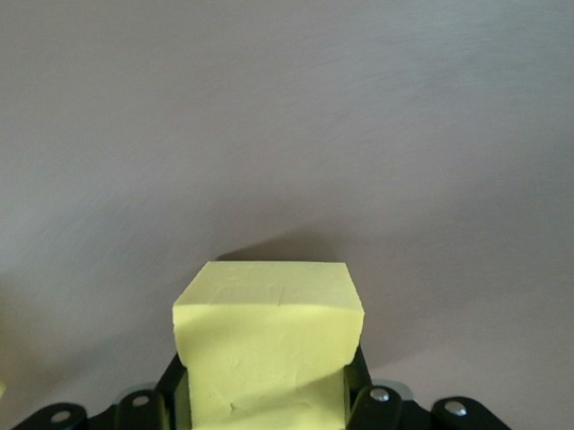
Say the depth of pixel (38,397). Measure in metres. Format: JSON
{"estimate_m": 0.206}
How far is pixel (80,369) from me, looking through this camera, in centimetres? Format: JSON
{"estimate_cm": 20.3}
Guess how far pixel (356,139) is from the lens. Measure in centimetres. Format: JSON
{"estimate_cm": 18.3}
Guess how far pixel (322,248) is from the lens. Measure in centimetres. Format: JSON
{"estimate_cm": 19.1}
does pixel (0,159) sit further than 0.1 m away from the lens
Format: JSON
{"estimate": true}
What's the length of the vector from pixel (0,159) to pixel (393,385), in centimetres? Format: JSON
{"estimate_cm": 21.3}
